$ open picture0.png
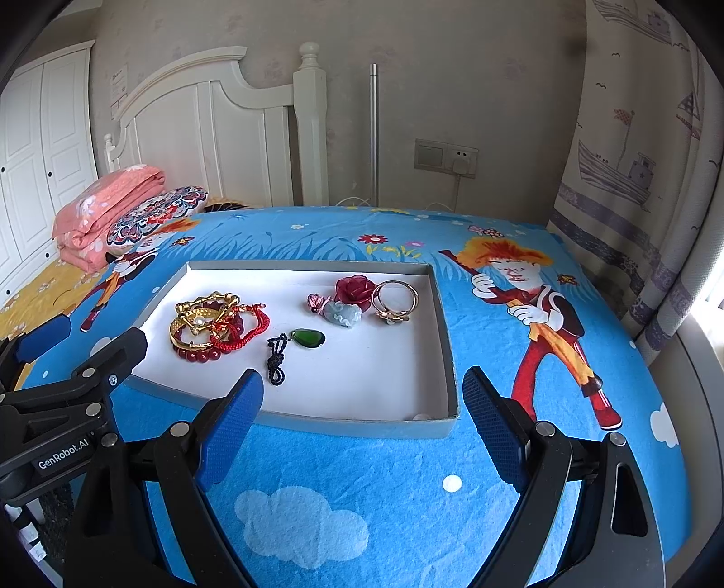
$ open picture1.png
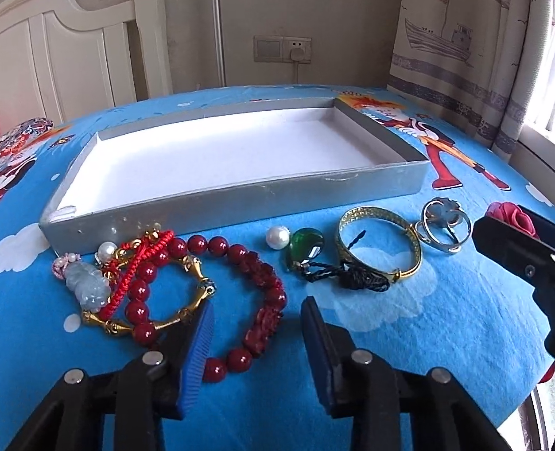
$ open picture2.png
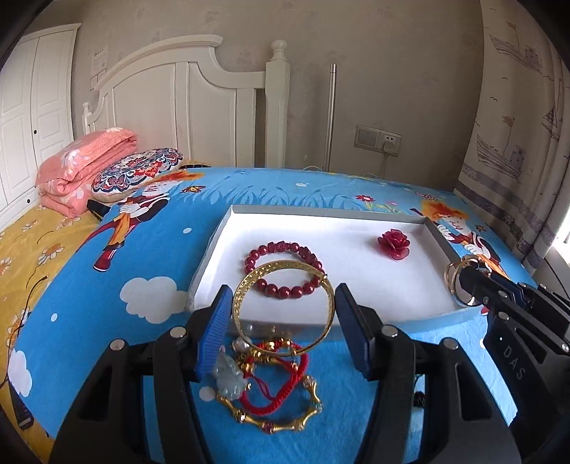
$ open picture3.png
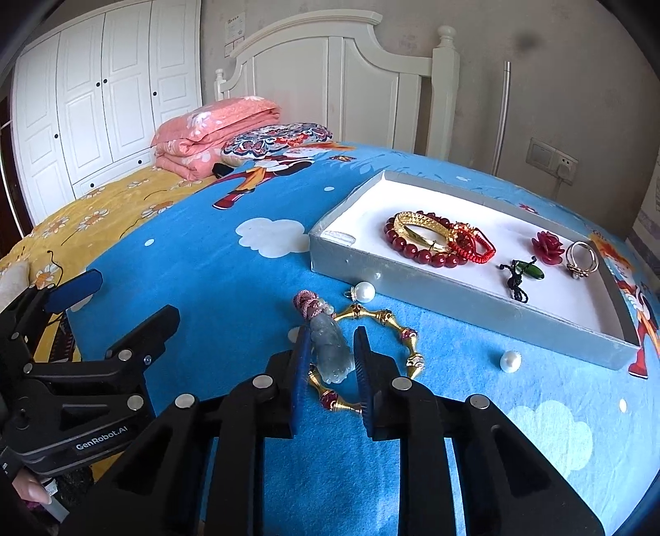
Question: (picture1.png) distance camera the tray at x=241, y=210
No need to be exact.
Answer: 172 millimetres

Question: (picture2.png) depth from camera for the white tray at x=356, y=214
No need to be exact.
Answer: 292 millimetres

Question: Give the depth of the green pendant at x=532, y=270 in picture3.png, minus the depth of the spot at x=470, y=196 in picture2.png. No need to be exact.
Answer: -286 millimetres

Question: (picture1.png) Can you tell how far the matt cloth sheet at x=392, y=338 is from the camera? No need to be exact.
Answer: 120 millimetres

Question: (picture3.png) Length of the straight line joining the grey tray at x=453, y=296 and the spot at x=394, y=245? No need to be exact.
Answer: 76 millimetres

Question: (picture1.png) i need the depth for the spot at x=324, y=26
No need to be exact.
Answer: 681 millimetres

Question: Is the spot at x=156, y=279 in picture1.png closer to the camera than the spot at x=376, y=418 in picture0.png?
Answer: Yes

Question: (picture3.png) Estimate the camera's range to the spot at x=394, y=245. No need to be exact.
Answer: 207 millimetres

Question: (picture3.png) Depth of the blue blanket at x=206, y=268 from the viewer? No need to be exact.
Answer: 200 millimetres

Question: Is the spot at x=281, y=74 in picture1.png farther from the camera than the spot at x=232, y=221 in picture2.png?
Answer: Yes

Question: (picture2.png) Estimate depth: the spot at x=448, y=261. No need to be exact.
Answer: 231 millimetres

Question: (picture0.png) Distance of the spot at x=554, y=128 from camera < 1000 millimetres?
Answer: Yes

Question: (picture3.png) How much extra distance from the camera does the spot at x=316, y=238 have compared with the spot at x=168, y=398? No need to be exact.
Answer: 60 millimetres

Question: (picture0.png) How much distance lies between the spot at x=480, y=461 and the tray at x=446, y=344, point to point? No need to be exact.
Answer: 93 millimetres

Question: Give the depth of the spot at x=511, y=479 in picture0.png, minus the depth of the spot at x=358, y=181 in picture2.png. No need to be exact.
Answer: -415 millimetres

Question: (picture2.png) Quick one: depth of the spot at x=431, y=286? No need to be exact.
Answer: 214 millimetres

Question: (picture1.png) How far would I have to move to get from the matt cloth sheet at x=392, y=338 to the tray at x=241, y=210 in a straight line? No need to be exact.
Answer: 116 millimetres

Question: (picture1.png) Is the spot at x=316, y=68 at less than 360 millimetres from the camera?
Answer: No

